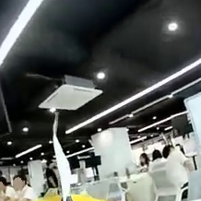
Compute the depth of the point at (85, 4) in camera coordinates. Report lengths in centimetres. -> 221 cm.
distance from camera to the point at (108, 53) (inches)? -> 127 in.
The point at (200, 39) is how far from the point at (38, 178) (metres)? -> 5.30 m.
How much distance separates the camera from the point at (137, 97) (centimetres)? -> 478 cm.
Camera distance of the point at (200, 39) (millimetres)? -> 3281 mm.
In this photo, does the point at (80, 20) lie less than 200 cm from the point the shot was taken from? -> No.
